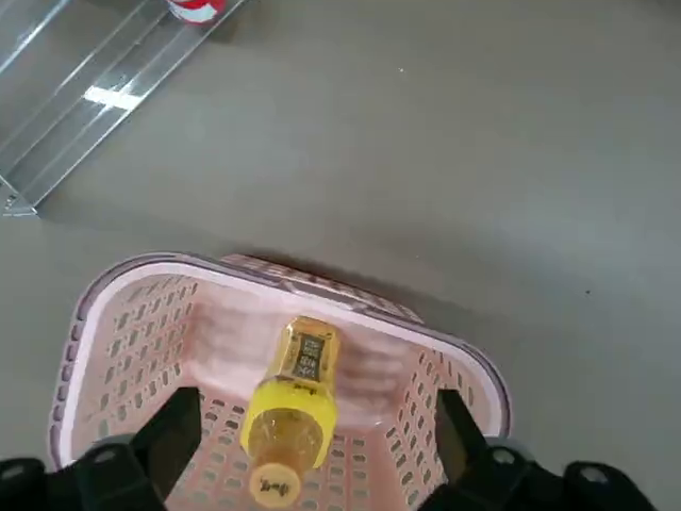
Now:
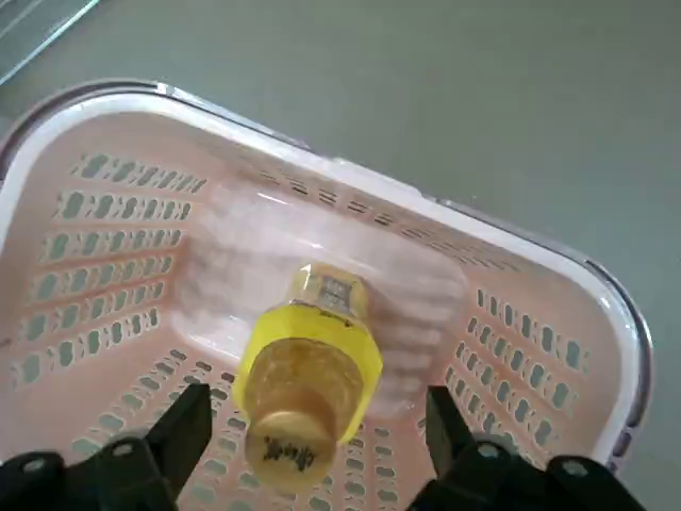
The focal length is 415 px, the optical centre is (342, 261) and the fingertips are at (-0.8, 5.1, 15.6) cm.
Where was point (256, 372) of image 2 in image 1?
[255, 431]
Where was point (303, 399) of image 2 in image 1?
[283, 453]
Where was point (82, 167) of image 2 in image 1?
[127, 298]
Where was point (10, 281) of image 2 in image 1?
[90, 380]
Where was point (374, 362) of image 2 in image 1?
[330, 416]
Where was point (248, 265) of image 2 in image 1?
[246, 321]
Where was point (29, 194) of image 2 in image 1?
[99, 329]
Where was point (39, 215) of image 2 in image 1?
[104, 335]
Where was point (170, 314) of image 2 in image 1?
[189, 363]
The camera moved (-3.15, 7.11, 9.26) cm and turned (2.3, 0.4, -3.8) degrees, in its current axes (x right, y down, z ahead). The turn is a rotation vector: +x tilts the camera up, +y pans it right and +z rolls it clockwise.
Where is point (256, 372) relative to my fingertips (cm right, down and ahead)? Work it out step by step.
Same point in image 1: (255, 431)
Lens distortion: small
Corrected for the turn = (255, 431) rotated by (-2.3, -0.4, 3.8) degrees = (239, 445)
Parallax in y = 445 - 372 = 73 px
Pixels from centre = 445 - 261 = 184 px
Depth = (focal length * move down - pixels from centre * move ahead) / parallax = (415 * 7.11 - 184 * 9.26) / 73 = (2950.65 - 1703.84) / 73 = 1246.81 / 73 = 17.1 cm
Right of the camera = (x - centre x) * depth / focal length = (256 - 342) * 17.1 / 415 = -3.5 cm
Down from the camera = (y - centre y) * depth / focal length = (372 - 261) * 17.1 / 415 = 4.6 cm
From the fingertips = (right, down, depth) - fingertips = (-3.5, 4.6, 17.1) - (-0.8, 5.1, 15.6) = (-2.7, -0.5, 1.5) cm
Between the fingers? no
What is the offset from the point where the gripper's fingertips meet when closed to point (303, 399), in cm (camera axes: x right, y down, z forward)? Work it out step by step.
Same point in image 1: (283, 453)
Lens distortion: small
Corrected for the turn = (283, 453) rotated by (-2.3, -0.4, 3.8) degrees = (265, 469)
Parallax in y = 469 - 399 = 70 px
Pixels from centre = 469 - 261 = 208 px
Depth = (focal length * move down - pixels from centre * move ahead) / parallax = (415 * 7.11 - 208 * 9.26) / 70 = (2950.65 - 1926.08) / 70 = 1024.57 / 70 = 14.6 cm
Right of the camera = (x - centre x) * depth / focal length = (303 - 342) * 14.6 / 415 = -1.4 cm
Down from the camera = (y - centre y) * depth / focal length = (399 - 261) * 14.6 / 415 = 4.9 cm
From the fingertips = (right, down, depth) - fingertips = (-1.4, 4.9, 14.6) - (-0.8, 5.1, 15.6) = (-0.6, -0.2, -1.0) cm
Between the fingers? yes
